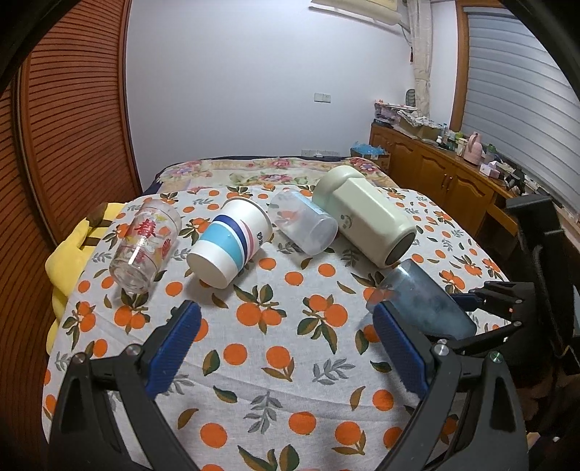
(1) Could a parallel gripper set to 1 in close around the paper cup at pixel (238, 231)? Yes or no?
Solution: No.
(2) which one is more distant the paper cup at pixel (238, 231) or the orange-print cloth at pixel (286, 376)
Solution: The paper cup.
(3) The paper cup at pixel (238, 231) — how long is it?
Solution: 100 mm.
